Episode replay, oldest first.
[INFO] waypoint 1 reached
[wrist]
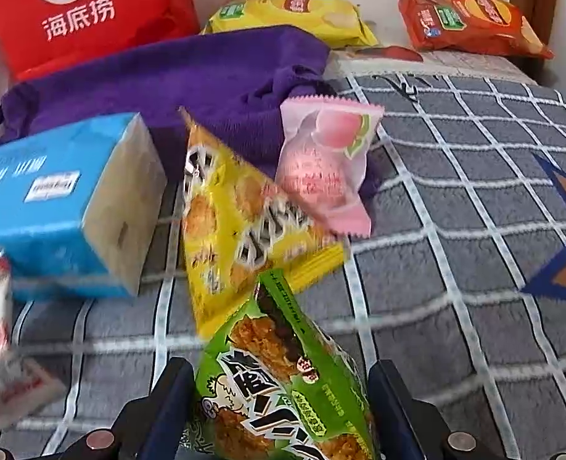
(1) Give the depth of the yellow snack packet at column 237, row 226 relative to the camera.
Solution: Estimated at 148 millimeters.
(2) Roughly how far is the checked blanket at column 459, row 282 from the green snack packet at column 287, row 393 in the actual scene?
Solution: Roughly 105 millimeters in a straight line.
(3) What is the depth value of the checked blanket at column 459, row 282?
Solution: Estimated at 153 millimeters.
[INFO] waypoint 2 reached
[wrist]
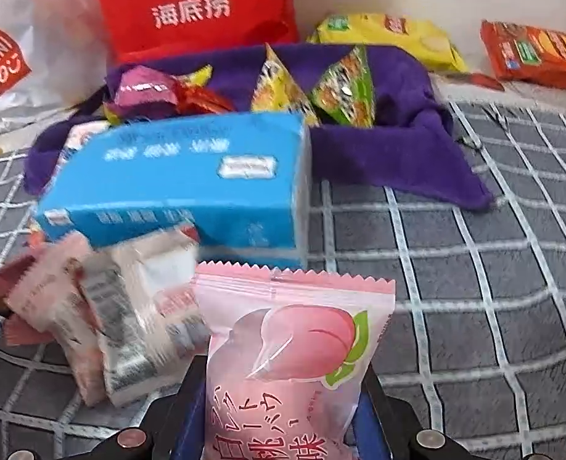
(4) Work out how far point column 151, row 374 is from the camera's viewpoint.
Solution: 154 millimeters, roughly.
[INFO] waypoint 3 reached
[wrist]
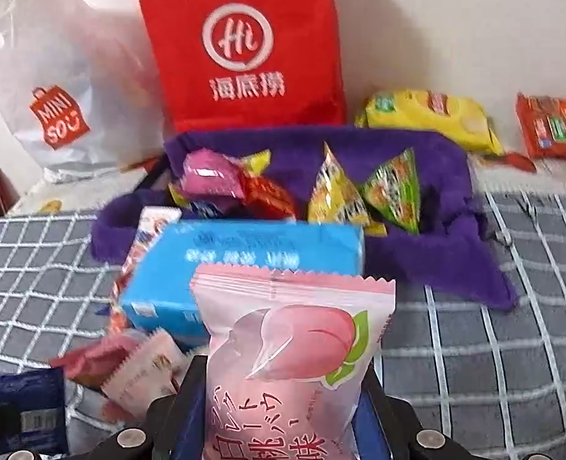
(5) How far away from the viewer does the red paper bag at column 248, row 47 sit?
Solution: I'd estimate 413 millimeters.
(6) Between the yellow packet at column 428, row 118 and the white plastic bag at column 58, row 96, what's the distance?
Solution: 485 millimeters or so.
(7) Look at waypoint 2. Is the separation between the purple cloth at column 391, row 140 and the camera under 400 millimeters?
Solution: yes
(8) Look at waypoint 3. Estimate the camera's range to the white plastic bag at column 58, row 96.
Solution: I'd estimate 430 millimeters.
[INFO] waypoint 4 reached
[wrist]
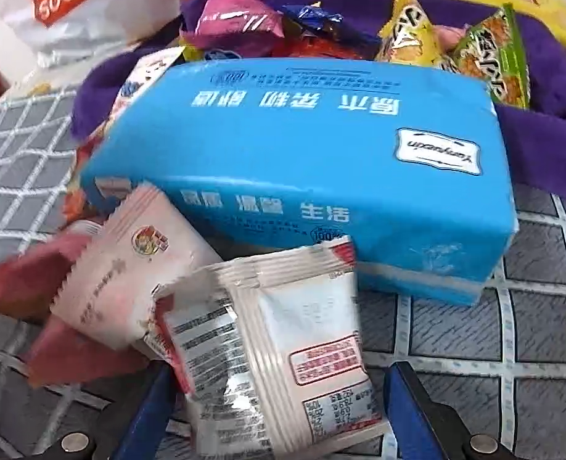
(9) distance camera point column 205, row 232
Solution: Roughly 137 millimeters from the viewpoint.
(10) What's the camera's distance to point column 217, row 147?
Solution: The camera is 124 millimeters from point column 217, row 147.
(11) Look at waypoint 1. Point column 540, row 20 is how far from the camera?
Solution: The camera is 397 millimeters from point column 540, row 20.
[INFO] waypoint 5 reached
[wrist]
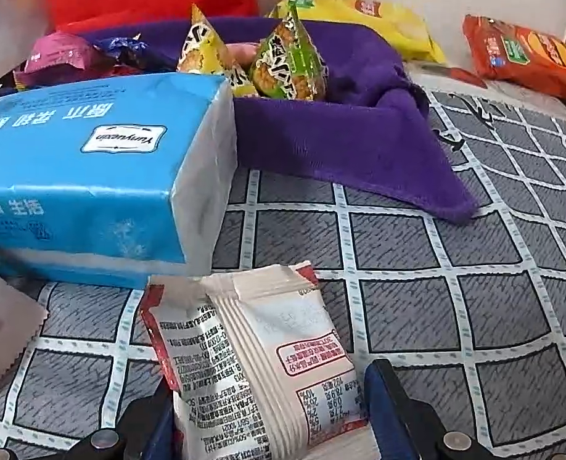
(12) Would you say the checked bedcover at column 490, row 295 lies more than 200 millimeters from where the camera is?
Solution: no
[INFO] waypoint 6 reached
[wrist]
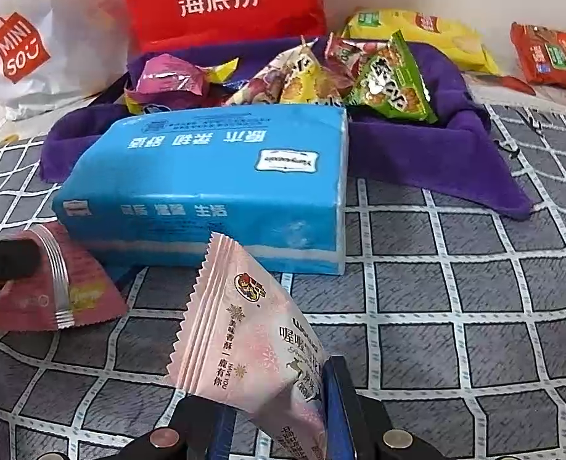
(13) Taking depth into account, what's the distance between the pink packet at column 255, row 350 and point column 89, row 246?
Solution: roughly 154 millimeters
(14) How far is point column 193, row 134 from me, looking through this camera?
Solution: It's about 195 millimeters away.
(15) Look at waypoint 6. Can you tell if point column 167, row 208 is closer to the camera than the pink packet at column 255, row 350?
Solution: no
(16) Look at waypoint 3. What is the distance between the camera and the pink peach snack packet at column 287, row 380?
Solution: That's 87 millimeters.
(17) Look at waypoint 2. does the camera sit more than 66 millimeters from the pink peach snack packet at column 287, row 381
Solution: yes
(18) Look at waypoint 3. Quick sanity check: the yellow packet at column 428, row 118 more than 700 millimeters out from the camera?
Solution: no
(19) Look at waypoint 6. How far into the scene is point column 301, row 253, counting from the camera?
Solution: 179 millimeters from the camera.
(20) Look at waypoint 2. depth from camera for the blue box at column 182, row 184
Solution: 182 millimeters from the camera.
